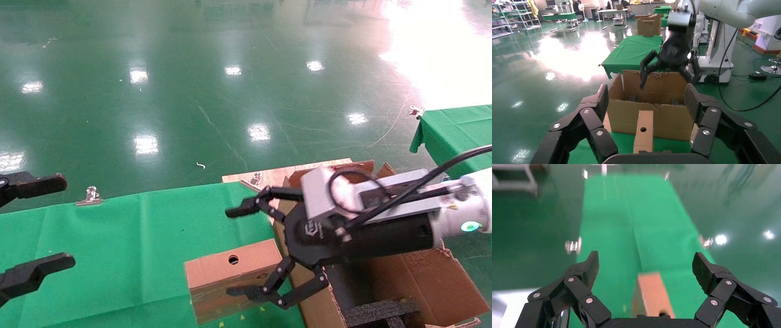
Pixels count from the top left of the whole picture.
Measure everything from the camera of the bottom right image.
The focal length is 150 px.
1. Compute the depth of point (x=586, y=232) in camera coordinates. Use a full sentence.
Judging by eye, point (x=586, y=232) is 29.3 in from the camera.
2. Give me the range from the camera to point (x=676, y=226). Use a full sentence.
The distance between the camera and point (x=676, y=226) comes out to 30.1 in.
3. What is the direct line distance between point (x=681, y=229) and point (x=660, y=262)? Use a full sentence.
In the real scene, point (x=681, y=229) and point (x=660, y=262) are separated by 9.0 in, point to point.
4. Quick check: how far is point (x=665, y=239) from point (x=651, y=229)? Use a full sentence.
Point (x=665, y=239) and point (x=651, y=229) sit about 3.6 in from each other.
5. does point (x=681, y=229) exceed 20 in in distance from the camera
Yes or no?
Yes.
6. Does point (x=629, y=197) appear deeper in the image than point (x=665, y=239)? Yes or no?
Yes.
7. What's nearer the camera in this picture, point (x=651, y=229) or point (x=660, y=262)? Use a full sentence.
Of point (x=651, y=229) and point (x=660, y=262), the one in front from the camera's view is point (x=660, y=262).
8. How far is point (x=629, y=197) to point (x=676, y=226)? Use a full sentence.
The segment joining point (x=629, y=197) and point (x=676, y=226) has a length of 13.9 in.
